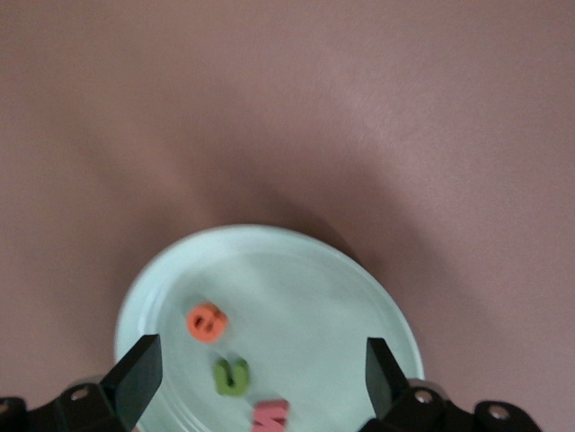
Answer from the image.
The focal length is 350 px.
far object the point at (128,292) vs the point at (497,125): The point at (128,292).
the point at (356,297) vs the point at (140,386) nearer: The point at (140,386).
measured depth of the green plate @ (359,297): 8.4 inches.
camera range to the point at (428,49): 7.6 inches.
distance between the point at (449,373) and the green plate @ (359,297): 3.0 inches.
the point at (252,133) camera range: 8.6 inches.
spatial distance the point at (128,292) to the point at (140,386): 5.6 inches.
